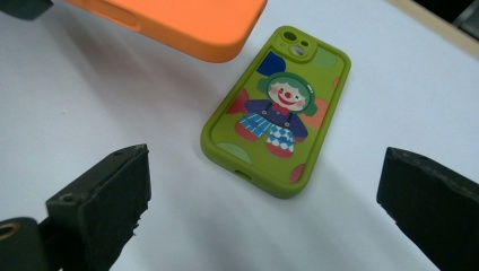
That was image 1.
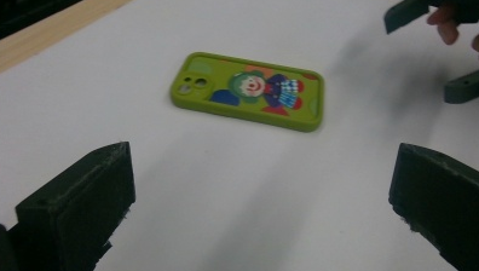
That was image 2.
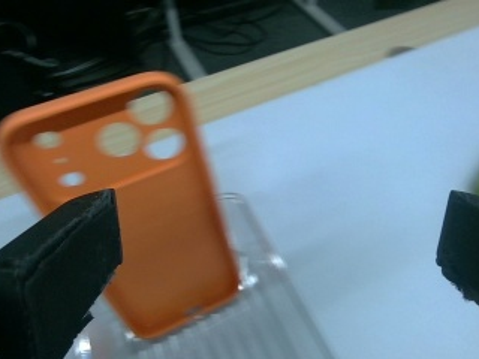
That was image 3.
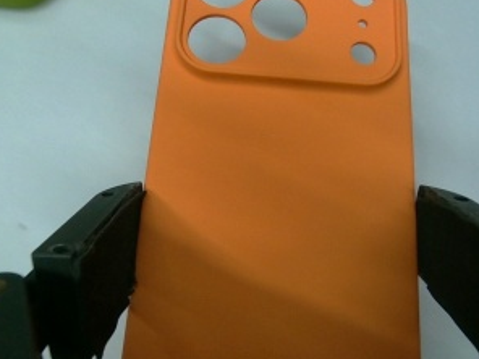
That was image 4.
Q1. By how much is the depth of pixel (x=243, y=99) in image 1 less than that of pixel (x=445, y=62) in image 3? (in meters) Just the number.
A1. 0.183

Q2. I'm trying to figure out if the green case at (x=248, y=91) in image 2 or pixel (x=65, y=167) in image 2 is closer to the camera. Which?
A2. pixel (x=65, y=167) in image 2

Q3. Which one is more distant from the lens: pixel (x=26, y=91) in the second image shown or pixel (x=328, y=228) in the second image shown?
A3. pixel (x=26, y=91) in the second image shown

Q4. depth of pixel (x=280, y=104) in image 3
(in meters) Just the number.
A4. 0.332

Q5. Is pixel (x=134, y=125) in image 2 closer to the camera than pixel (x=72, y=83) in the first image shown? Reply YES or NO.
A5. NO.

